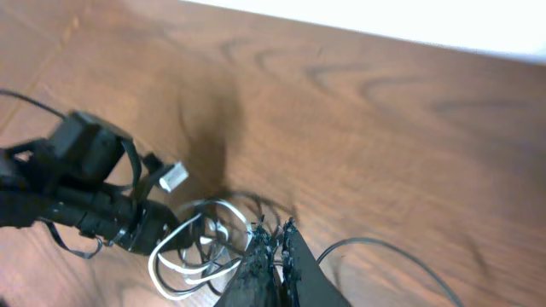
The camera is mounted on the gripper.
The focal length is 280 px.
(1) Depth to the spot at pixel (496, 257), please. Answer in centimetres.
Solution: 31.3 centimetres
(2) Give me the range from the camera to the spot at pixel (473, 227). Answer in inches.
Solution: 12.9 inches
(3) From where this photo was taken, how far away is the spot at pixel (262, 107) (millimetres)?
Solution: 479 millimetres
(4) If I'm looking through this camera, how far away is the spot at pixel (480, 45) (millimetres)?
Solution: 392 millimetres
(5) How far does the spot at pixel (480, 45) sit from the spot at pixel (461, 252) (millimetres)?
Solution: 289 millimetres
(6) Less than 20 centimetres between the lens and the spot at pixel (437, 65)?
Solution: no
